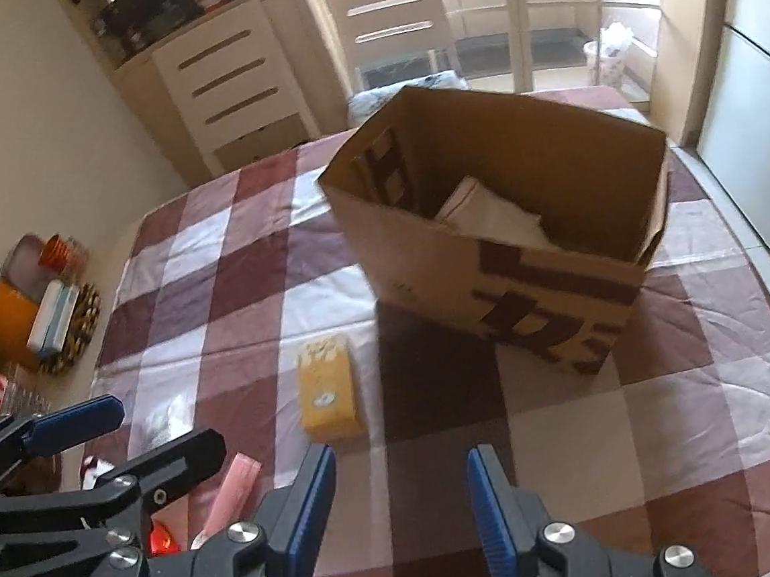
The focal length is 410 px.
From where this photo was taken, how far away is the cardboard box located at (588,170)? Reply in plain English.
The cardboard box located at (588,170) has a depth from the camera of 29.7 cm.
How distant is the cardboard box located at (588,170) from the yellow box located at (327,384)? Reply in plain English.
The direct distance between the yellow box located at (327,384) and the cardboard box located at (588,170) works out to 28.5 cm.
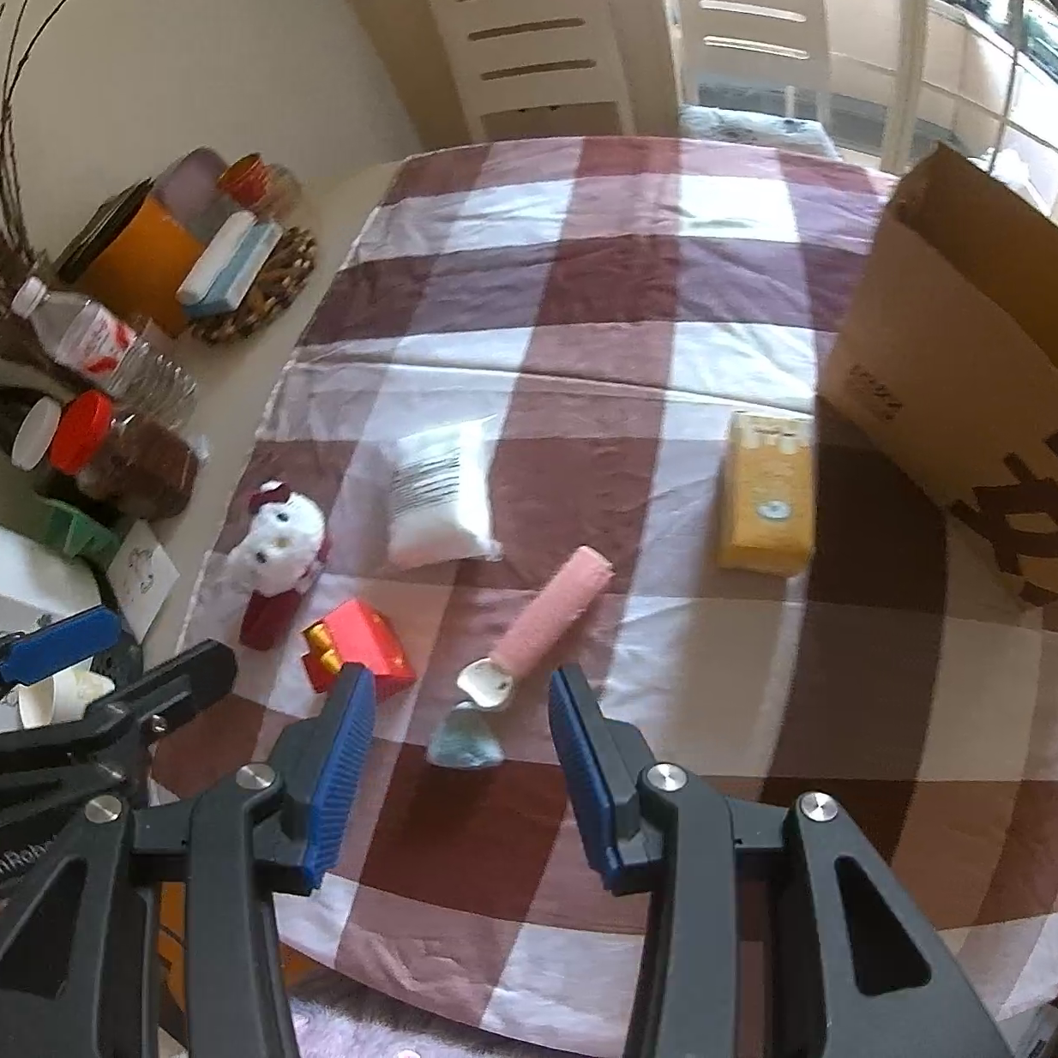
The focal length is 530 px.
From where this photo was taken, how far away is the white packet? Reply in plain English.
The white packet has a depth from the camera of 31.1 cm.
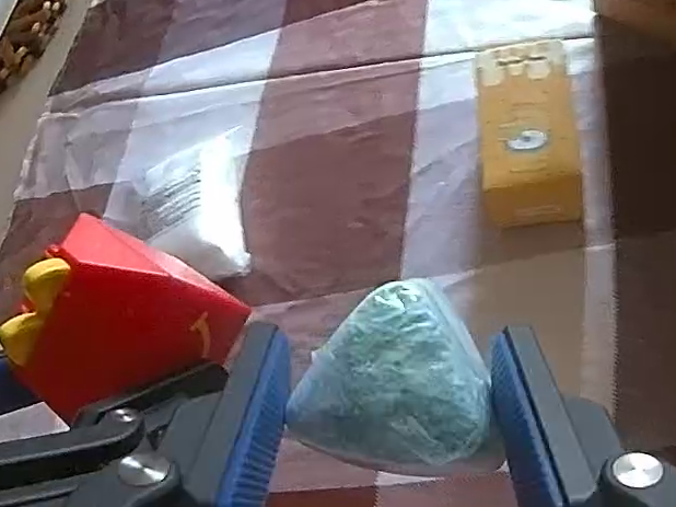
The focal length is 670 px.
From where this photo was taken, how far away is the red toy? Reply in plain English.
The red toy has a depth from the camera of 15.7 cm.
